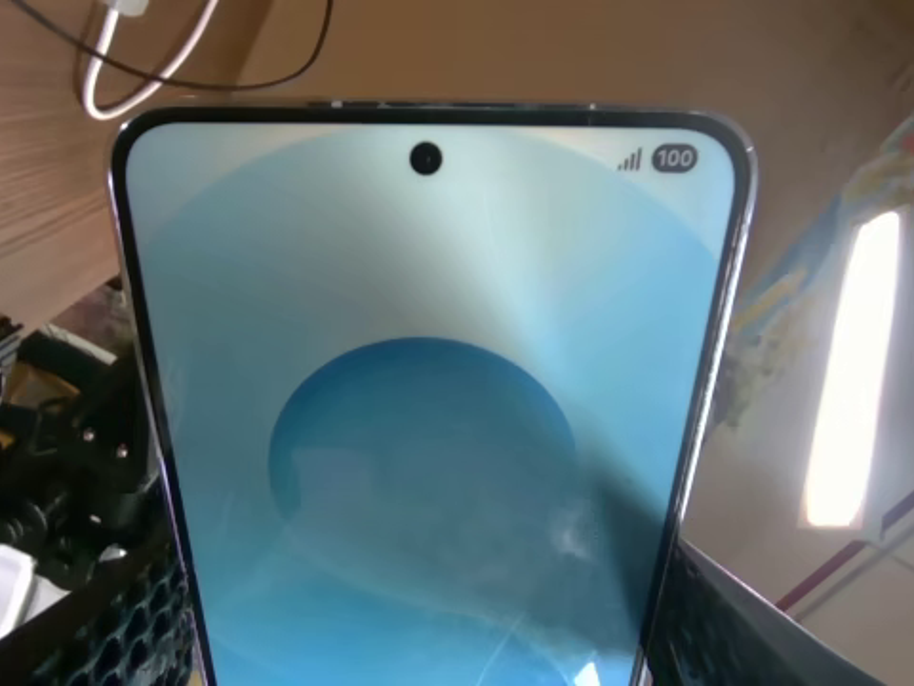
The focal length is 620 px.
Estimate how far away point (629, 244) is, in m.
0.076
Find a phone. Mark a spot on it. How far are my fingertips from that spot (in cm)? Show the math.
Where the fingertips would meet: pixel (417, 563), depth ≈ 9.5 cm
Phone: pixel (433, 277), depth ≈ 7.8 cm
Forward = object depth - fingertip depth = 7.8 - 9.5 = -1.7 cm
Right of the fingertips ≈ 0.2 cm
Down from the fingertips ≈ -4.2 cm
Total distance = √(forward² + right² + down²) = √((-1.7)² + 0.2² + (-4.2)²) = 4.5 cm
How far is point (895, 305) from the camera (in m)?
2.263
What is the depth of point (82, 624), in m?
0.063
